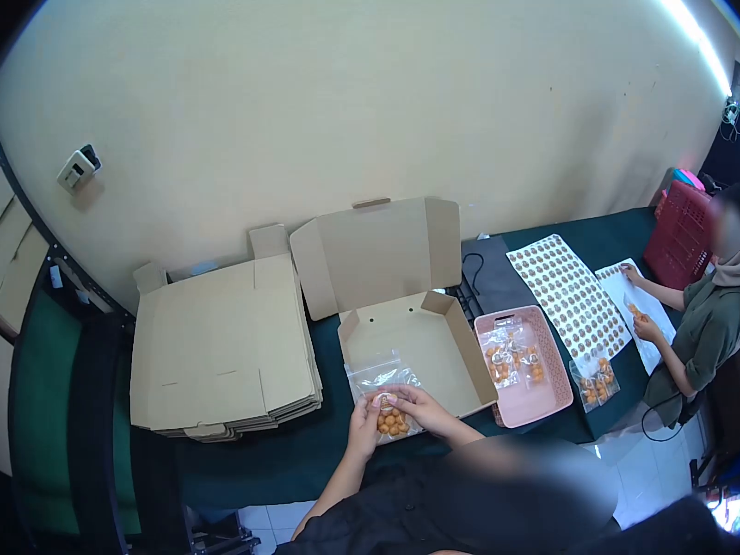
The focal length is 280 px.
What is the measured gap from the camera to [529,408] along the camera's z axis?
600mm

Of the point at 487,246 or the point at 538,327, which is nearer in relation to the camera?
the point at 538,327

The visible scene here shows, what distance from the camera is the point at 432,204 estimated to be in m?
0.761

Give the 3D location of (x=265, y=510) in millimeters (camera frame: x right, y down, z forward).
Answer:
(-542, 1160, 988)

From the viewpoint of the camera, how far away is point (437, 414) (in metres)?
0.420

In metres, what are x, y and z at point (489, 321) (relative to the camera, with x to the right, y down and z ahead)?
(0.343, 0.125, 0.756)

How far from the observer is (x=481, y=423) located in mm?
617

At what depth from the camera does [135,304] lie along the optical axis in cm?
61.7

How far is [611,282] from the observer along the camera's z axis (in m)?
0.826

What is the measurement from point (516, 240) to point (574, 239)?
0.334 m

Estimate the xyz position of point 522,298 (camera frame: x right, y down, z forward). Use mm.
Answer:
(471, 64, 786)

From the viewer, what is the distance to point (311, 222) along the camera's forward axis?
716 millimetres

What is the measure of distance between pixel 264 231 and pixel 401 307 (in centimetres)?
45.2

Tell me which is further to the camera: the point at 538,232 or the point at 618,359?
the point at 538,232

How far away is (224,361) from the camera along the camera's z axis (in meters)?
0.507

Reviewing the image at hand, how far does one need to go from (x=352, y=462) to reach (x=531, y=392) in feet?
1.729

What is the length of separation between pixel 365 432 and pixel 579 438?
0.604m

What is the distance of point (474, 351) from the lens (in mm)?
686

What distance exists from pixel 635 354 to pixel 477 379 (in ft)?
2.124

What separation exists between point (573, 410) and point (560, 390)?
7.2cm

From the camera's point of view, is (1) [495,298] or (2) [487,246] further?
(2) [487,246]
